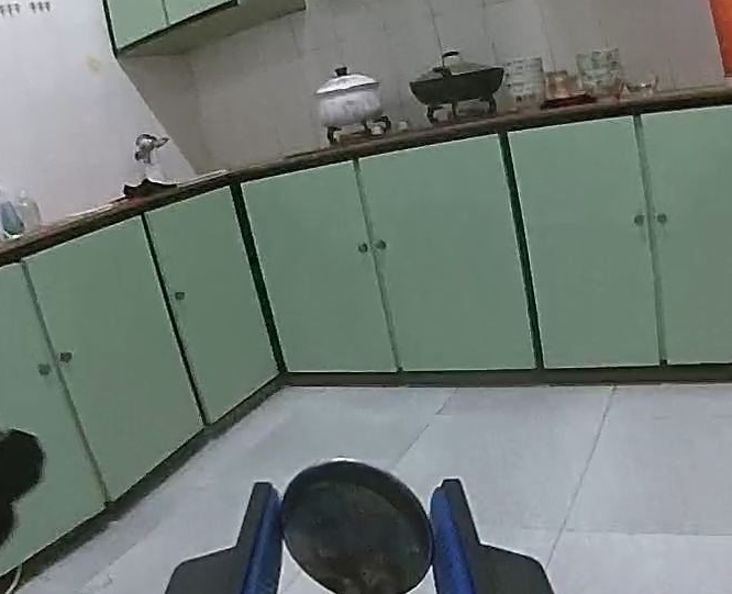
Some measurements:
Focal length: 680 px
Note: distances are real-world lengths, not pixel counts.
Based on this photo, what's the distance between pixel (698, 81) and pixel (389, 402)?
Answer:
Best guess: 1.46m.
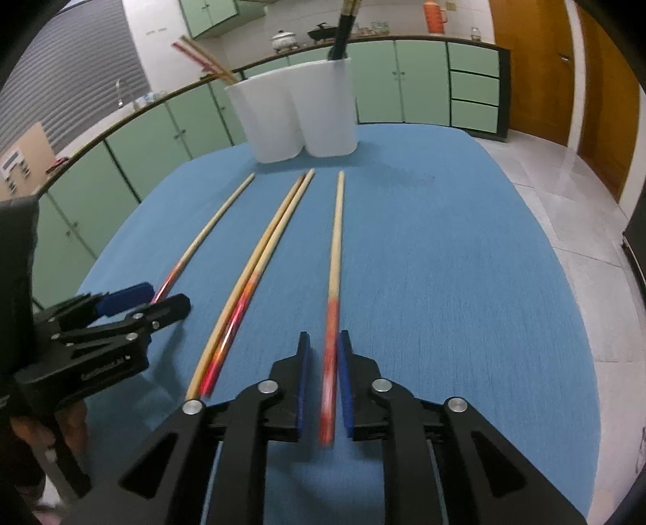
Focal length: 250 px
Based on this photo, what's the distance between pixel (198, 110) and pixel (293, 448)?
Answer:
Best guess: 1.97m.
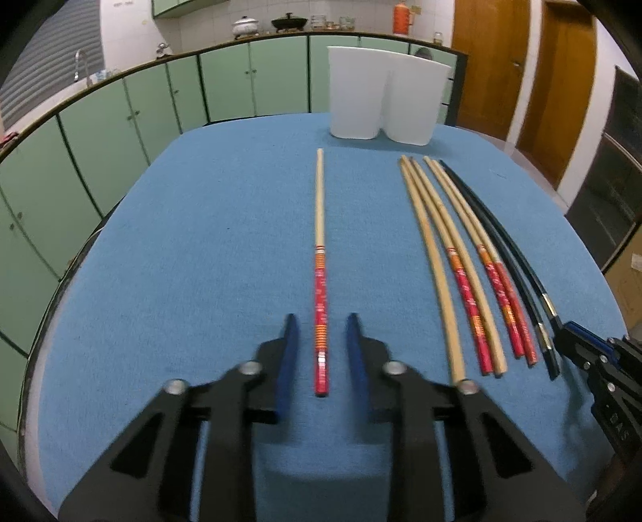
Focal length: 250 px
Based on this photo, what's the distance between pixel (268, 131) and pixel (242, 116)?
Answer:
Best guess: 1.94m.
